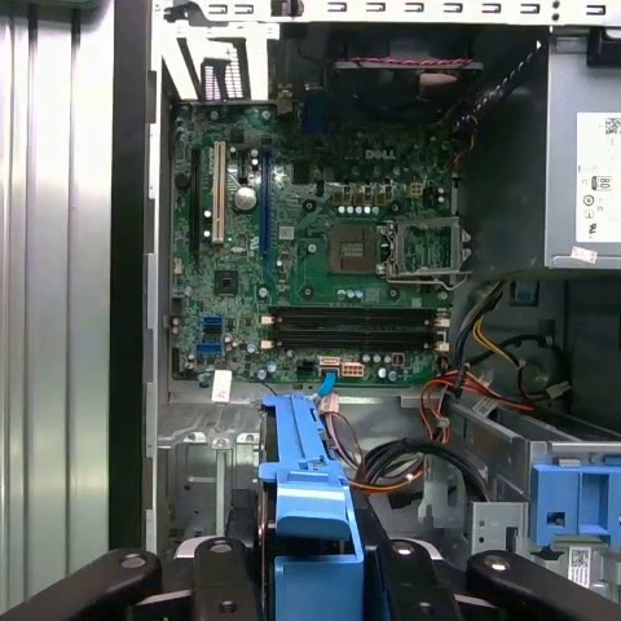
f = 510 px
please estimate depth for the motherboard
44.8 cm
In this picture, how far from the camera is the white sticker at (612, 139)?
30.4 cm
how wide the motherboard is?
24.5 cm
